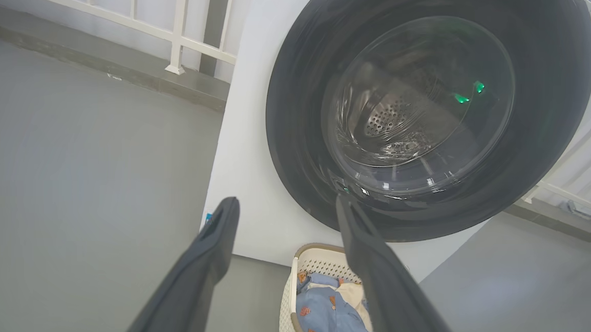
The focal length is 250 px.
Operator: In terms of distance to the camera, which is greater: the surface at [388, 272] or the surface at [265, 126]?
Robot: surface at [265, 126]
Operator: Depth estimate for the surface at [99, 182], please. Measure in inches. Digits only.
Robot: 25.3
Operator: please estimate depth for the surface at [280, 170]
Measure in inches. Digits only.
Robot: 16.9
